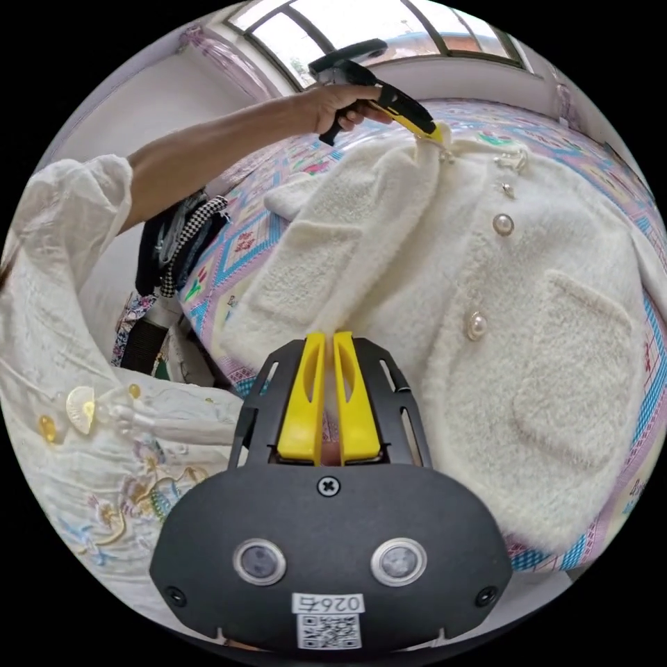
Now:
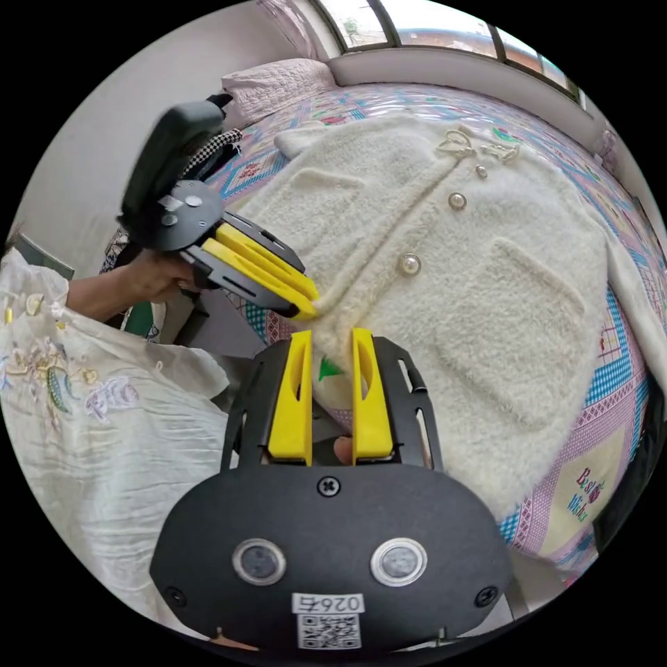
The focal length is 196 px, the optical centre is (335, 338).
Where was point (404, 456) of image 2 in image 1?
on the gripper
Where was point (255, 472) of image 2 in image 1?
on the gripper
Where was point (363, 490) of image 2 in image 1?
on the gripper
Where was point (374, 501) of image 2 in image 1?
on the gripper
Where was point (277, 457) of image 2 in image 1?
on the gripper
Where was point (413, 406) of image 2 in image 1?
on the gripper
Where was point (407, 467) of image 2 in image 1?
on the gripper
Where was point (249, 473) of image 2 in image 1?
on the gripper
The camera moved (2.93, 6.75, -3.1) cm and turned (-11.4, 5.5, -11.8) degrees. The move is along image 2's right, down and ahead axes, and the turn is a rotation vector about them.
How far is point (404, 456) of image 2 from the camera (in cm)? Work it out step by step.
Match in image 1: it moves with the camera, so can't triangulate
Estimated depth ≈ 5.7 cm
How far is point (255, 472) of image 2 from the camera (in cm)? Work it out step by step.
Match in image 1: it moves with the camera, so can't triangulate
Estimated depth ≈ 4.7 cm
